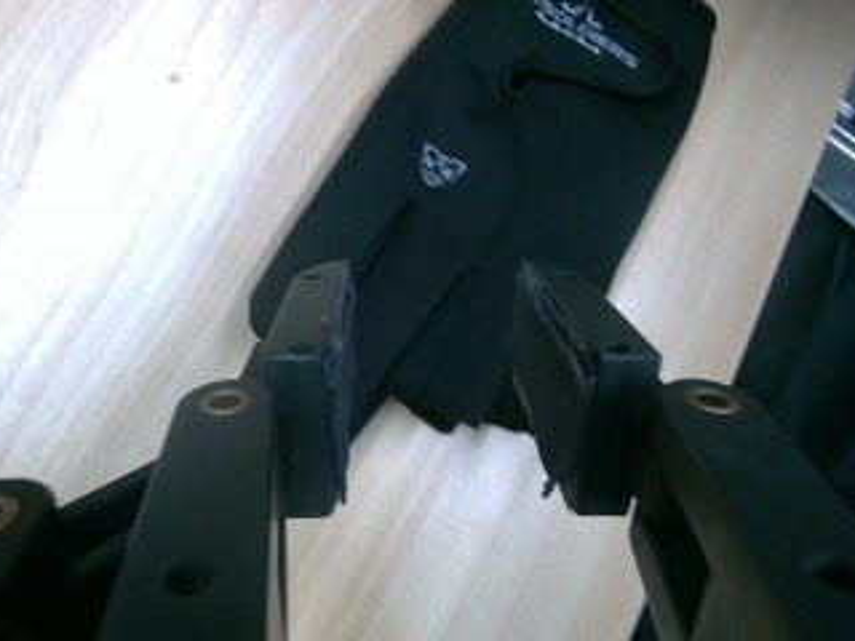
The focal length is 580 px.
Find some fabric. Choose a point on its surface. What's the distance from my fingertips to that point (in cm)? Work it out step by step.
Where the fingertips would meet: pixel (447, 331), depth ≈ 11.2 cm
Fabric: pixel (500, 166), depth ≈ 20.3 cm
Ahead = object depth − fingertip depth = 20.3 − 11.2 = 9.1 cm
Right of the fingertips ≈ 2.7 cm
Down from the fingertips ≈ -5.6 cm
Straight-line distance = √(ahead² + right² + down²) = √(9.1² + 2.7² + (-5.6)²) = 11.0 cm
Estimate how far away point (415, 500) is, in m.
0.190
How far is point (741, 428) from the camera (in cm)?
6.8
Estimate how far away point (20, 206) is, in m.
0.185
